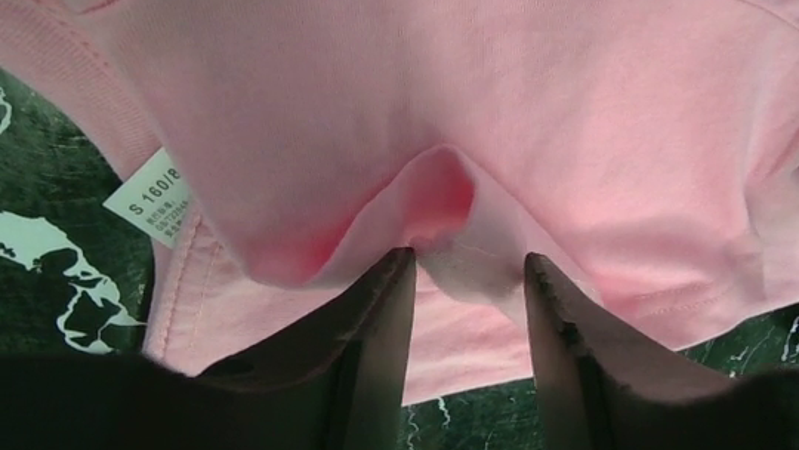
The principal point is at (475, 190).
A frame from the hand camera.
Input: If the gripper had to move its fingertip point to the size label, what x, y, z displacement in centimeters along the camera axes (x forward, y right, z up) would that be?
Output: [-1.4, -7.4, 1.7]
